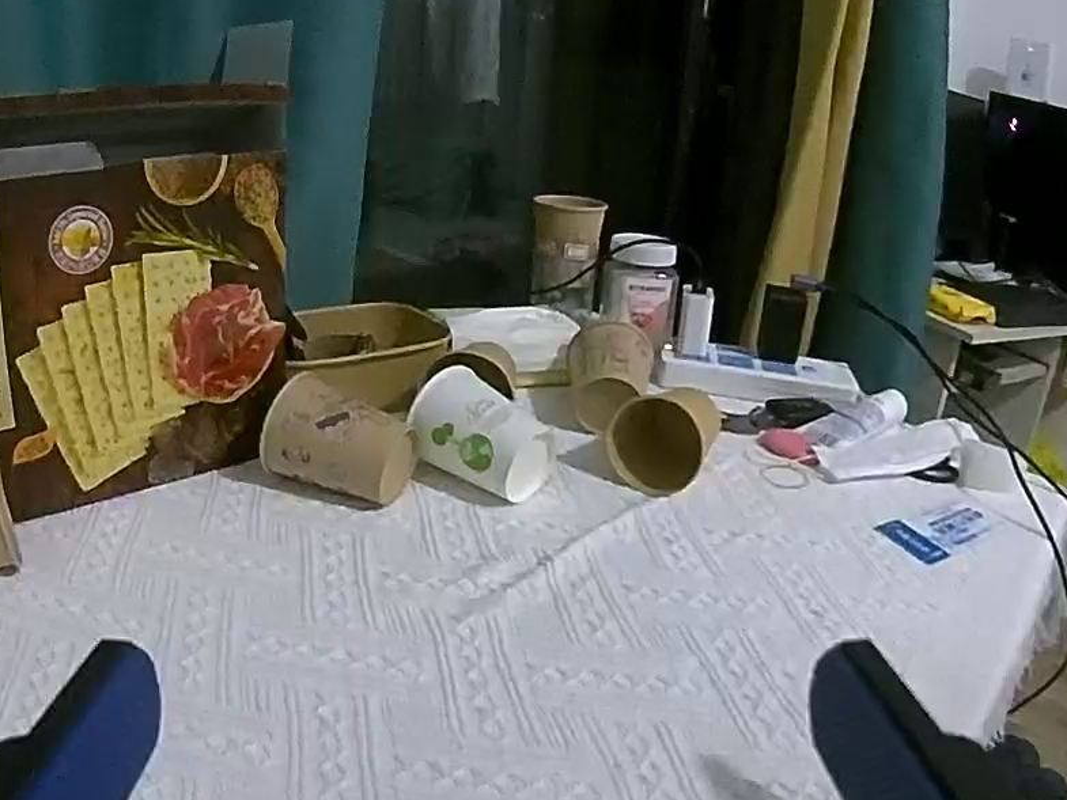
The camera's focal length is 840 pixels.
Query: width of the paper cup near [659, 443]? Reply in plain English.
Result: Around 2.8 inches across.
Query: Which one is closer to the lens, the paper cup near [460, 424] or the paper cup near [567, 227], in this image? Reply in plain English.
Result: Looks like the paper cup near [460, 424].
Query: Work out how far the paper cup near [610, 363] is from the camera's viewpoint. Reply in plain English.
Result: Looks like 26.0 inches.
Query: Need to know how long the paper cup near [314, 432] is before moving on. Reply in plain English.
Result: close to 4.0 inches
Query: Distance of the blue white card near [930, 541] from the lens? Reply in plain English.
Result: Roughly 21.1 inches from the viewpoint.
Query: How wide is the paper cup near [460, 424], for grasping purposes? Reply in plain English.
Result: Probably around 2.4 inches.
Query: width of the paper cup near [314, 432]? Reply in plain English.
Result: Maybe 2.4 inches.
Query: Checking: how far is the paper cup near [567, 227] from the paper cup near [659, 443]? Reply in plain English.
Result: Straight line: 12.4 inches.
